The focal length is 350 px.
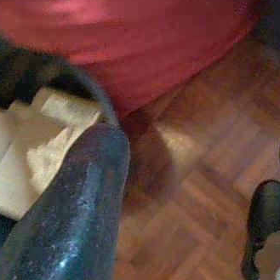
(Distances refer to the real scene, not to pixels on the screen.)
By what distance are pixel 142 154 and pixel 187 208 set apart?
0.14 m

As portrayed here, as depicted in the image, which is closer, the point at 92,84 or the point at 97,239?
the point at 97,239

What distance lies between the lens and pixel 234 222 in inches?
25.28

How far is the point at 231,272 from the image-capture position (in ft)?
2.08

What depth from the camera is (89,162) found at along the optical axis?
0.252 feet

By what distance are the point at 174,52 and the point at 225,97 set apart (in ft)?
0.66

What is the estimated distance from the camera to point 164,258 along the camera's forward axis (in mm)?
654

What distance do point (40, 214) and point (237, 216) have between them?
62.5 cm

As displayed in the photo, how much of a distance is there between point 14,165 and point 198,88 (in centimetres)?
35.8

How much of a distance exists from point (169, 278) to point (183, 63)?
393mm

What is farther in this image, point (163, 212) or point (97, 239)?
point (163, 212)

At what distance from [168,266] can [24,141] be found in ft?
1.12

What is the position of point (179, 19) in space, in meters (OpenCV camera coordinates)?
(0.051, -0.160, 0.450)

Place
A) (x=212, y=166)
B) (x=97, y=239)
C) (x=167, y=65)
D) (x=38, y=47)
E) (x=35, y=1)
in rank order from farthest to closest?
(x=212, y=166), (x=167, y=65), (x=38, y=47), (x=35, y=1), (x=97, y=239)

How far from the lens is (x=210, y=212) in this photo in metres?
0.65

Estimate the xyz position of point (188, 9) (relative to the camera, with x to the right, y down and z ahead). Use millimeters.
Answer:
(63, -172, 442)

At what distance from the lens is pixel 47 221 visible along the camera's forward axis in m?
0.06

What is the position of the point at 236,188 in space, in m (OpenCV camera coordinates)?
(0.184, 0.093, 0.647)

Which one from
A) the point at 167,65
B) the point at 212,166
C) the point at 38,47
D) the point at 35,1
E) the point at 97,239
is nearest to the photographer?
the point at 97,239

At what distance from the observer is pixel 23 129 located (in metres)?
0.55

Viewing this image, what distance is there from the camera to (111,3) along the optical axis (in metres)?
0.36

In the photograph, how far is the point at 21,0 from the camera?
315 millimetres

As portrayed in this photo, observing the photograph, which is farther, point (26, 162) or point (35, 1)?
point (26, 162)
